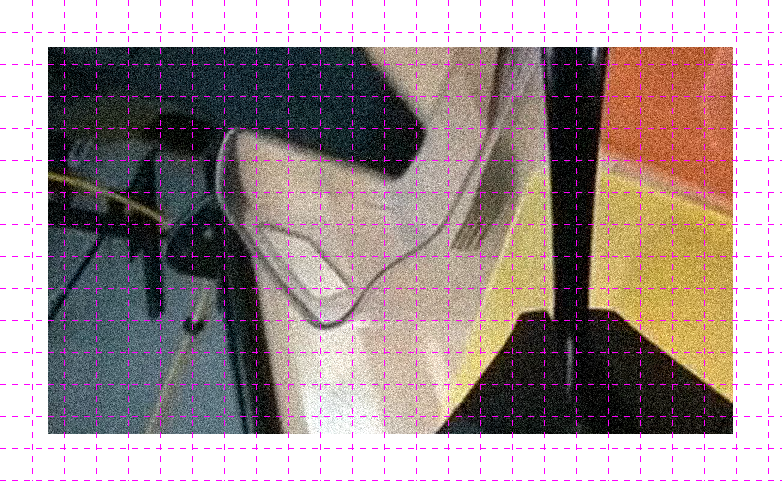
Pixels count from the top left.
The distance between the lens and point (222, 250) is 24.1 inches.
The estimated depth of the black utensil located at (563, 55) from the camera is 3.1 inches.
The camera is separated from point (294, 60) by 4.5 inches.
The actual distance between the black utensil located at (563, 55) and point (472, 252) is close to 13.1 inches.
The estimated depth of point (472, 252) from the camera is 16.1 inches.
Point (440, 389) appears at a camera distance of 16.1 inches.
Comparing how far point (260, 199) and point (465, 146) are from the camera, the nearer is point (465, 146).
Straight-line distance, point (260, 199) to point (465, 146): 9.1 inches.
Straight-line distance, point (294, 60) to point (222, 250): 20.1 inches.
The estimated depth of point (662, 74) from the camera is 11.3 inches.
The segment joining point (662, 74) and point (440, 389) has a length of 8.0 inches.
